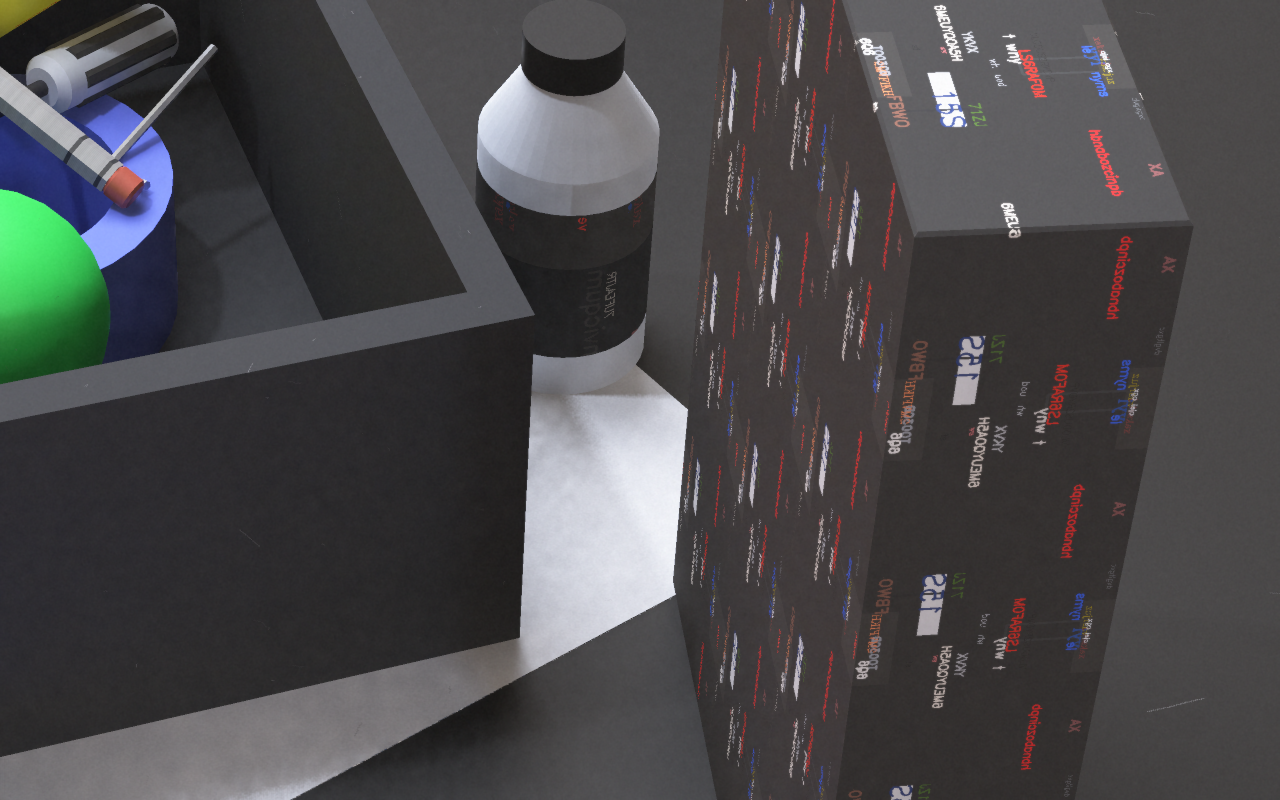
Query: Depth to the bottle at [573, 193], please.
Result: The depth is 1.014 metres.
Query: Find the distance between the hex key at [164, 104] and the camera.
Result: The depth is 1.062 metres.
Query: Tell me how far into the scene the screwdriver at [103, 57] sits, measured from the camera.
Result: Depth: 1.070 metres.
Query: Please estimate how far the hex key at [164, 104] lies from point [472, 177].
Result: Approximately 0.123 metres.
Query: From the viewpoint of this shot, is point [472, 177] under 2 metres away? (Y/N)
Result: Y.
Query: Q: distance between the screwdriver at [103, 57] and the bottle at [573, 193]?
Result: About 0.162 metres apart.
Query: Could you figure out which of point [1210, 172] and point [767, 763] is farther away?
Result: Looks like point [1210, 172].
